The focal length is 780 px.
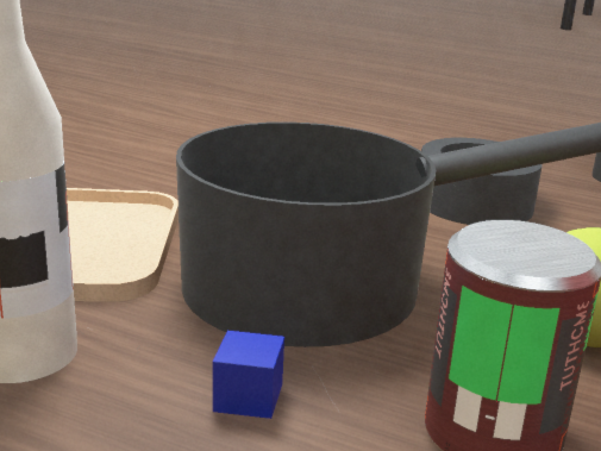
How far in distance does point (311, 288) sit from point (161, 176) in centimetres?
32.4

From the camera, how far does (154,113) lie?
944 mm

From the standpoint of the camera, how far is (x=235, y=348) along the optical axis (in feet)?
1.372

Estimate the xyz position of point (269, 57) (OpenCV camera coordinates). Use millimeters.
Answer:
(-50, -276, 1297)

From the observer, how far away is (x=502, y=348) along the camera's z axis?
1.137 feet

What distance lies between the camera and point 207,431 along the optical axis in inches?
15.90

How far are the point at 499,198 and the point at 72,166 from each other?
0.399 m

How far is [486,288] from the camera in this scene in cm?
34.2

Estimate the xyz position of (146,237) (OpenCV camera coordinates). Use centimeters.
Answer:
(-11.6, 0.9, 61.2)

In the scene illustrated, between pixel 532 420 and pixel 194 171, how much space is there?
0.294 metres

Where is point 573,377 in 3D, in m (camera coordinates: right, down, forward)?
(0.130, 0.073, 0.361)

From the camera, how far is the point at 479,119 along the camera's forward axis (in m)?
1.013

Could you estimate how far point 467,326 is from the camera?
35.5 cm

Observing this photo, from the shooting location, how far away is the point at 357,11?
6.215 feet

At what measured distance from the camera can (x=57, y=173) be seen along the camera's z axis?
41.5 cm
